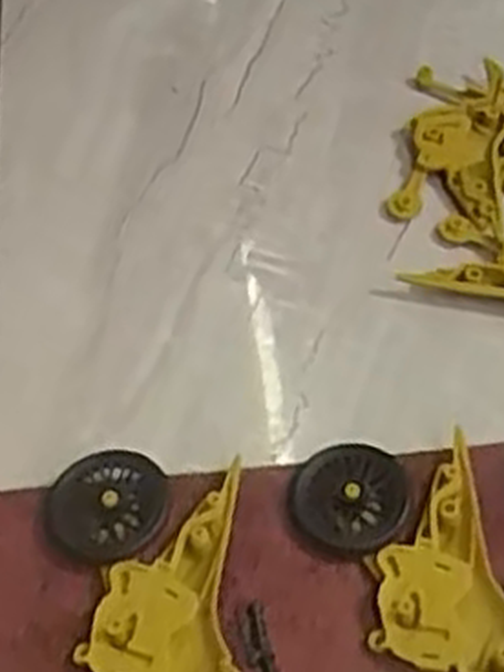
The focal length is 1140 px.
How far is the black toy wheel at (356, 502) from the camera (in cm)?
36.5
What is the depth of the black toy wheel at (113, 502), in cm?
35.8
